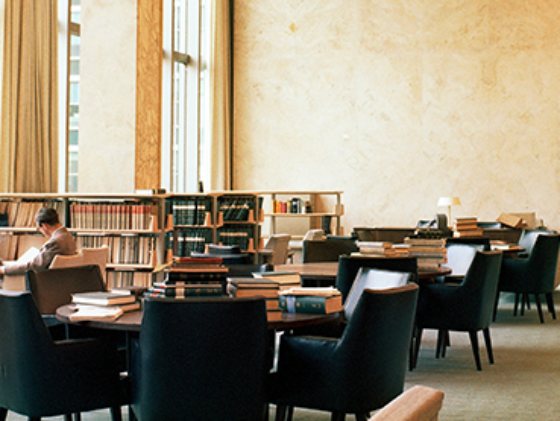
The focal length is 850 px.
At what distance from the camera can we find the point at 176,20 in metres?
13.6

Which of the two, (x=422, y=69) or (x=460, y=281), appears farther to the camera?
(x=422, y=69)

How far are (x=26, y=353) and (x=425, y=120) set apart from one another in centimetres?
1094

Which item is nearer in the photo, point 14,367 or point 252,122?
point 14,367

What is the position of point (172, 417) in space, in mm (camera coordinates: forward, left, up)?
(3476, 431, -828)

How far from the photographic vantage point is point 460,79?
13624 mm

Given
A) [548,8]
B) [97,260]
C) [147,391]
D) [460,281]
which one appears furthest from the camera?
[548,8]

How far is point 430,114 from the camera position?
13.8 metres

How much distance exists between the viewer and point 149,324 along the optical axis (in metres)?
3.47

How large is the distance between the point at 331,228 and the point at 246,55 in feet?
11.3

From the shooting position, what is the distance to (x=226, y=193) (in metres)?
10.6

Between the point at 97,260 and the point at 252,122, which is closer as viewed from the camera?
the point at 97,260

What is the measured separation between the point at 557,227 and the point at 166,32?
22.3 feet

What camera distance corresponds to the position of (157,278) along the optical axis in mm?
8641

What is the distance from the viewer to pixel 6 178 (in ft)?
30.7

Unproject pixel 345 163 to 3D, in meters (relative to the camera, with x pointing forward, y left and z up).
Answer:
(14.36, -1.10, 0.80)

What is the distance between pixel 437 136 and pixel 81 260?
8.17m

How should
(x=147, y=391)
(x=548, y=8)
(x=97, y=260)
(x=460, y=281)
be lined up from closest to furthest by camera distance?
(x=147, y=391), (x=460, y=281), (x=97, y=260), (x=548, y=8)

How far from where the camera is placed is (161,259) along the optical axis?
846 cm

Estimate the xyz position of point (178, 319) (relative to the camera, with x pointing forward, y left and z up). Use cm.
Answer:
(344, 41, -44)

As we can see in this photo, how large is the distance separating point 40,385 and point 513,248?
19.2ft

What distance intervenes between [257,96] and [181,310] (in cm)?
1164

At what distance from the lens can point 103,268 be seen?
796 centimetres
